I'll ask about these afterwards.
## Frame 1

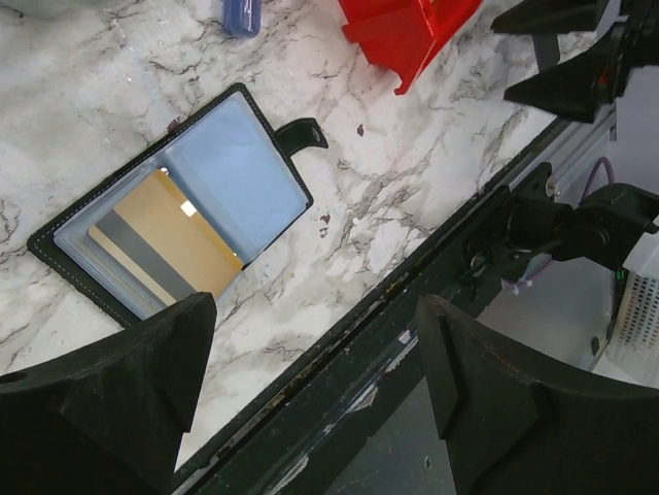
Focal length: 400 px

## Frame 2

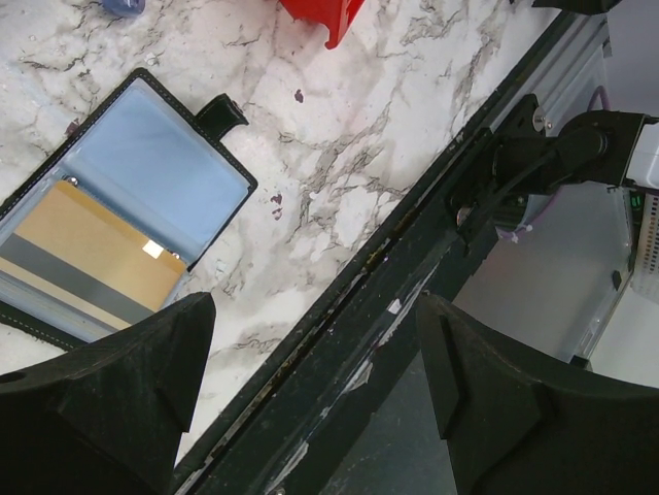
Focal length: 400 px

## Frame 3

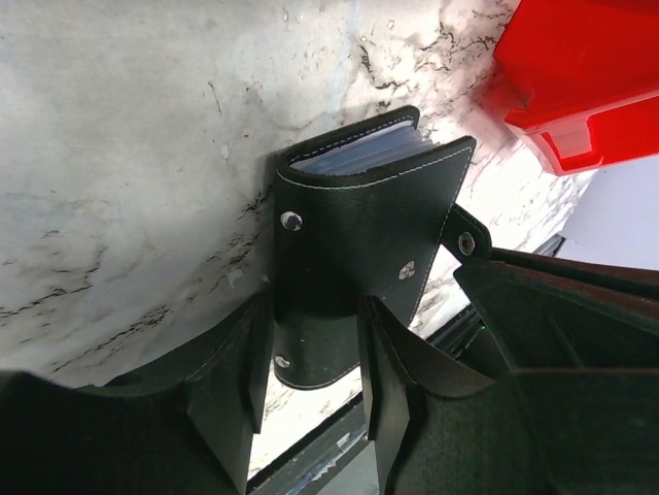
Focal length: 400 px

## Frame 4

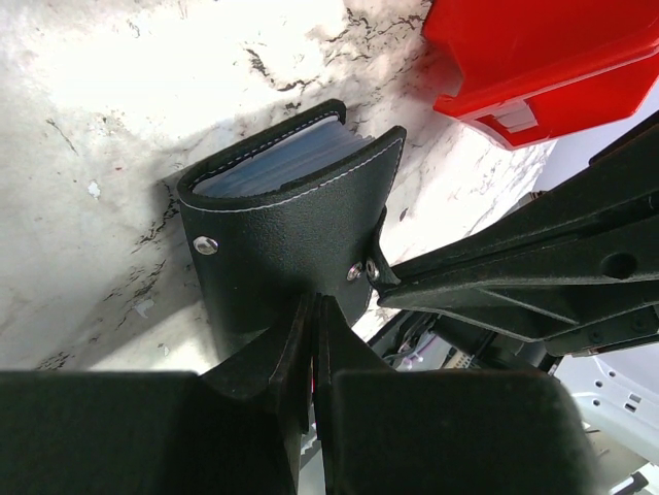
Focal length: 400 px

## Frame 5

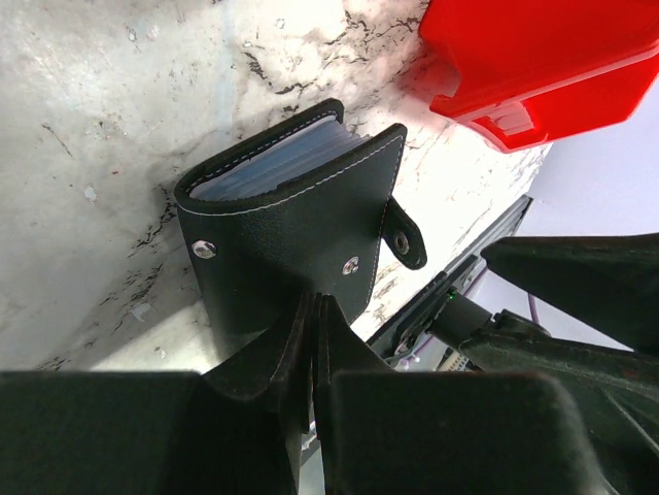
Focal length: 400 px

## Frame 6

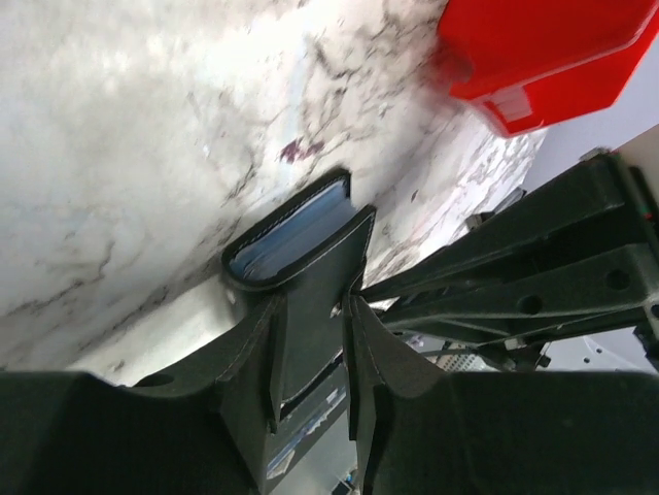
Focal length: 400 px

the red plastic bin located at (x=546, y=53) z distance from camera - 161 millimeters
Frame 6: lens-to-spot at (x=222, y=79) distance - 111 millimeters
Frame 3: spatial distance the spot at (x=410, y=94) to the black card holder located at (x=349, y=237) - 62 millimeters
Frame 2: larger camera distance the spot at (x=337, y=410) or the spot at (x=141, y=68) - the spot at (x=337, y=410)
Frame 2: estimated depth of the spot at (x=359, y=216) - 366 millimeters
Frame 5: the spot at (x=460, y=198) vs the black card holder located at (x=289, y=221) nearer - the black card holder located at (x=289, y=221)
